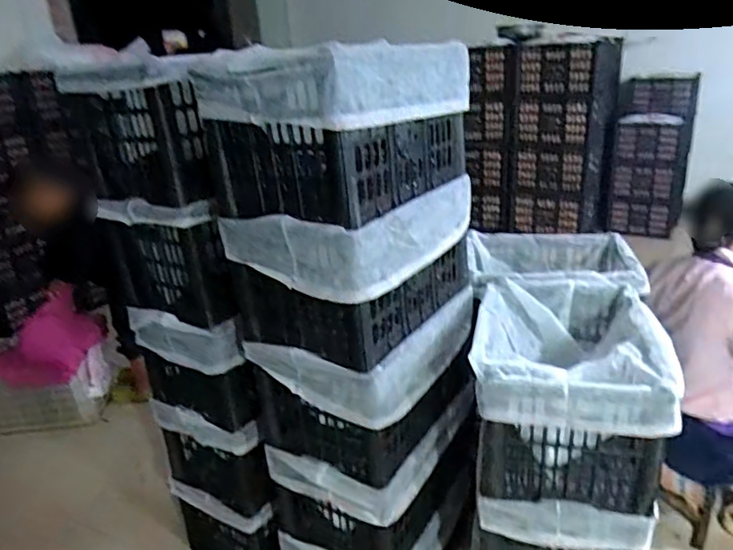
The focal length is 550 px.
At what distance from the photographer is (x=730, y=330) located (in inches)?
54.09

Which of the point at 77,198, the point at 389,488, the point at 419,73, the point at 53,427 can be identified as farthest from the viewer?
the point at 77,198

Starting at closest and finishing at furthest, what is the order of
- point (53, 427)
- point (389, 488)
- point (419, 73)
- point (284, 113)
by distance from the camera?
point (284, 113) < point (419, 73) < point (389, 488) < point (53, 427)

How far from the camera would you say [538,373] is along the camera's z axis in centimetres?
102.7

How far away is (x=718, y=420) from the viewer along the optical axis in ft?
4.79

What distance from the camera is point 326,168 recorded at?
2.981ft

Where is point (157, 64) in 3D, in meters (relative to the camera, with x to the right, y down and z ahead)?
(-0.389, -0.394, 1.046)

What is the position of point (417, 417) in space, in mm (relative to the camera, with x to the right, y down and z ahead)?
(116, 321, 1226)

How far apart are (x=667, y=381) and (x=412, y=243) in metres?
0.52

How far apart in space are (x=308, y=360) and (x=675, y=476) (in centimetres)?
117.0

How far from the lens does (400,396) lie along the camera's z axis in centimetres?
112.4

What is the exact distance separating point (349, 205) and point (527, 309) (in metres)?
0.64

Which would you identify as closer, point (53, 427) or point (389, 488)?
point (389, 488)

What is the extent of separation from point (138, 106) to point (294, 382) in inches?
24.97

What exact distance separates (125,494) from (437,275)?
1331 millimetres

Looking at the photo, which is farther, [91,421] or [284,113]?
[91,421]

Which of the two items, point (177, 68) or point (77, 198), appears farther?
point (77, 198)

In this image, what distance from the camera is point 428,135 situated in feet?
3.63

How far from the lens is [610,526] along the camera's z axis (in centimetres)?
105.7

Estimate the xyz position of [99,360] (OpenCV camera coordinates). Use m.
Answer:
(-1.081, 0.349, 2.280)

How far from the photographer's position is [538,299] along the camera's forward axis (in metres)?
1.35

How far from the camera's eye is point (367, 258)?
93.4 cm

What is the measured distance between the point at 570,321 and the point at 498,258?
369 mm
